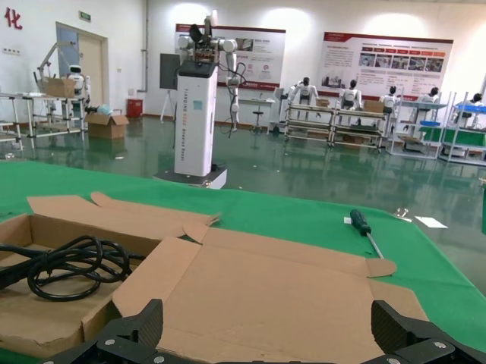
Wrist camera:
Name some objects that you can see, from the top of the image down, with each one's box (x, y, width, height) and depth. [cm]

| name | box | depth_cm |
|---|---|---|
| white robot | [156, 11, 89, 178] | 257.1 |
| white robot | [67, 65, 24, 41] | 500.3 |
| brown cardboard box | [43, 77, 33, 21] | 453.1 |
| humanoid robot | [289, 77, 30, 43] | 627.6 |
| humanoid robot | [338, 80, 24, 44] | 613.4 |
| metal rack | [439, 93, 47, 73] | 564.1 |
| metal rack | [0, 93, 23, 57] | 409.2 |
| metal rack | [387, 95, 63, 65] | 585.0 |
| brown cardboard box | [316, 98, 14, 9] | 627.6 |
| red box | [126, 99, 17, 19] | 682.1 |
| brown cardboard box | [364, 100, 20, 14] | 604.6 |
| metal rack | [330, 108, 57, 44] | 601.4 |
| brown cardboard box | [86, 114, 43, 25] | 517.6 |
| open cardboard box | [0, 193, 426, 170] | 33.6 |
| brown cardboard box | [0, 196, 217, 161] | 32.7 |
| green screwdriver | [350, 209, 34, 50] | 66.0 |
| white paper | [415, 216, 33, 12] | 289.6 |
| black coiled cable | [0, 235, 145, 67] | 36.0 |

